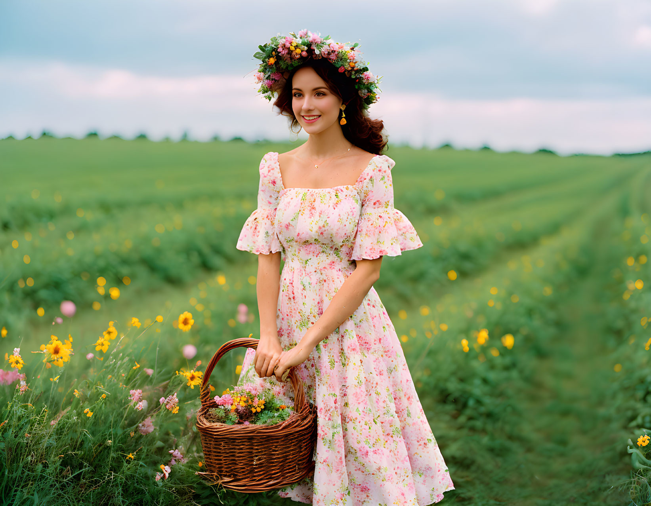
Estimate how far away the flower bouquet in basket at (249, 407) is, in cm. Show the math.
Edge pixels: (209, 409), (293, 410)
Physical size ≈ 36.8 cm
Apparent size = sqrt((293 - 209)^2 + (410 - 409)^2) = 84 px
Focal length ≈ 530 px
Distance from the camera = focal length * physical size / apparent size = 530 * 36.8 / 84 = 232.2 cm
